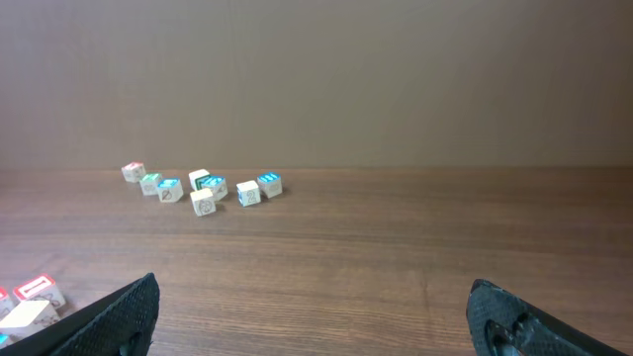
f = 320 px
| claw tip to the baseball block at pixel <41, 290> distance | 377mm |
